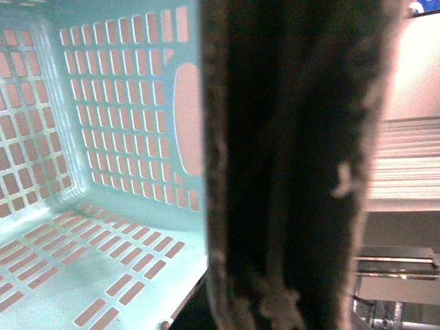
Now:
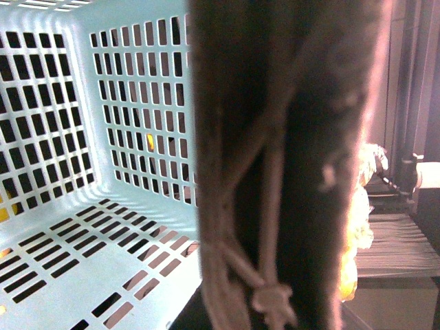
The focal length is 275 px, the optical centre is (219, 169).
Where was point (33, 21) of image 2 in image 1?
out of view
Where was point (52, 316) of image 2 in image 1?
out of view
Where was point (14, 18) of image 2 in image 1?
out of view
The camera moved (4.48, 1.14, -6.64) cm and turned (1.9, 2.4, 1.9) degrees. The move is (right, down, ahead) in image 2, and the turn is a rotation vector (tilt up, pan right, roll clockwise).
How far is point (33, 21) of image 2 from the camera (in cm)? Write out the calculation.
Match in image 1: out of view, so can't triangulate
Depth ~ 25.6 cm
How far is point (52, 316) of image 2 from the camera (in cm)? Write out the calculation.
Match in image 1: out of view, so can't triangulate
Depth ~ 20.9 cm
